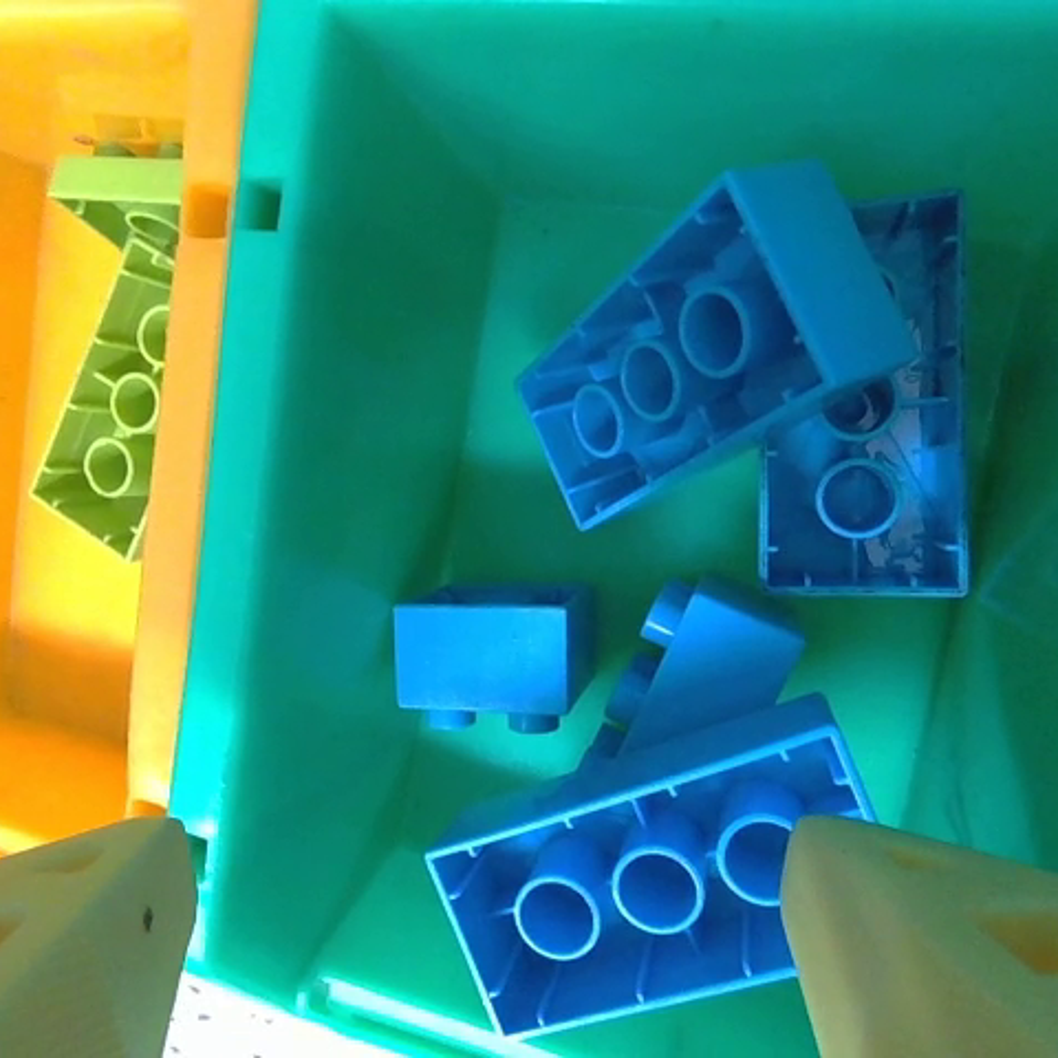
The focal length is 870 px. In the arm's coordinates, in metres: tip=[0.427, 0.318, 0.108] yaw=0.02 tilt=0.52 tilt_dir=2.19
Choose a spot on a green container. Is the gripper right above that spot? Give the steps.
Green container: at (318, 441)
Going straight down, the gripper lands at: (594, 717)
Gap right in the image ≈ -0.032 m
Gap up in the image ≈ 0.048 m
Image right, in the arm's axes = (cos(yaw), sin(yaw)) = (cos(0.02), sin(0.02)) = (1.000, 0.020)
Image up, in the arm's axes = (-sin(yaw), cos(yaw)) = (-0.020, 1.000)
Move = gap right × image right + gap up × image up = -0.032 × (1.000, 0.020) + 0.048 × (-0.020, 1.000) = (-0.033, 0.047) m
Goal = tip + move = (0.427, 0.318) + (-0.033, 0.047) = (0.394, 0.365) m
Distance to move = √((-0.033)² + 0.047²) = 0.057 m
Lined up (within 0.02 m)? 0.057 ≥ 0.02, so no
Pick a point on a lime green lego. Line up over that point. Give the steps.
Lime green lego: at (120, 422)
Going straight down, the gripper lands at: (594, 717)
Gap right in the image ≈ -0.105 m
Gap up in the image ≈ 0.057 m
Image right, in the arm's axes = (cos(yaw), sin(yaw)) = (cos(0.02), sin(0.02)) = (1.000, 0.020)
Image up, in the arm's axes = (-sin(yaw), cos(yaw)) = (-0.020, 1.000)
Move = gap right × image right + gap up × image up = -0.105 × (1.000, 0.020) + 0.057 × (-0.020, 1.000) = (-0.106, 0.055) m
Goal = tip + move = (0.427, 0.318) + (-0.106, 0.055) = (0.321, 0.373) m
Distance to move = √((-0.106)² + 0.055²) = 0.119 m
Already lined up (within 0.02 m)? 0.119 ≥ 0.02, so no
